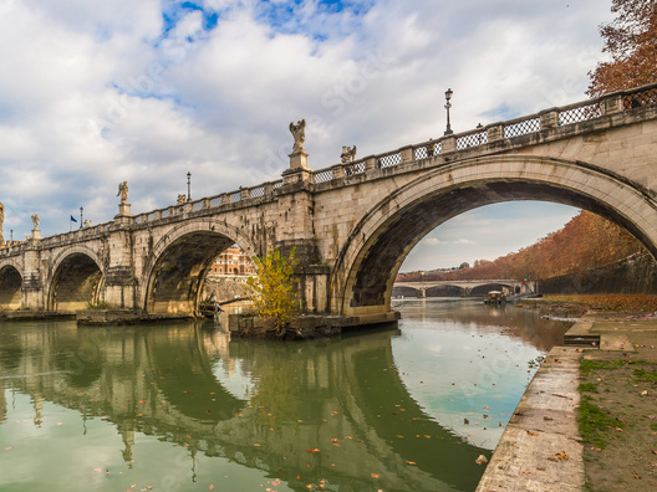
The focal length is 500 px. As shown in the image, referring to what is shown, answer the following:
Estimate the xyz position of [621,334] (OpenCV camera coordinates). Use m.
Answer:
(6.42, 2.00, 12.86)

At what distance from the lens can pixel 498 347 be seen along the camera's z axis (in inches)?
724

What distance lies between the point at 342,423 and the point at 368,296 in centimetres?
1491

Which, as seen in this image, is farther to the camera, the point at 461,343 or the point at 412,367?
the point at 461,343

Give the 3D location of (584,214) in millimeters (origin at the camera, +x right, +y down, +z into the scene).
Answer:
(19765, -2631, 44619)

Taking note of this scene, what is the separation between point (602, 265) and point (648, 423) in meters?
50.5

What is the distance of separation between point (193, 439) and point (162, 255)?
23.1 m

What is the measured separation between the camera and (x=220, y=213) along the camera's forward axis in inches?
1011

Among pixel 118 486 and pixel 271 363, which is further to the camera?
pixel 271 363

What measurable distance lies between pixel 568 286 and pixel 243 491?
213 feet

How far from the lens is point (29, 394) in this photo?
34.0 feet

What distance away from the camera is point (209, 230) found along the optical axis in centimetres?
2652

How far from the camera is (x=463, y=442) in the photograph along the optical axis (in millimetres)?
7586

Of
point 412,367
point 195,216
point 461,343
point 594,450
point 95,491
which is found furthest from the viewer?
point 195,216

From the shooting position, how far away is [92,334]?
23.9 metres

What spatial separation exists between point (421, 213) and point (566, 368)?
43.8ft

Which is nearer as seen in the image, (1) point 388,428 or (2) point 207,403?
(1) point 388,428

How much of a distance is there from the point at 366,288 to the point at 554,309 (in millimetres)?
21367

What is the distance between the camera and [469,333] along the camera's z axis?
2391 cm

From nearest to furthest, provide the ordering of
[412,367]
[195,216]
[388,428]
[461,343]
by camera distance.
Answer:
[388,428], [412,367], [461,343], [195,216]

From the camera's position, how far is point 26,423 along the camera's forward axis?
8.13 m

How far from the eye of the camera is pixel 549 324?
2717cm

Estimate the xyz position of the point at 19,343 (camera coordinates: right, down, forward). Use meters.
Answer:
(-14.01, 4.45, 20.30)
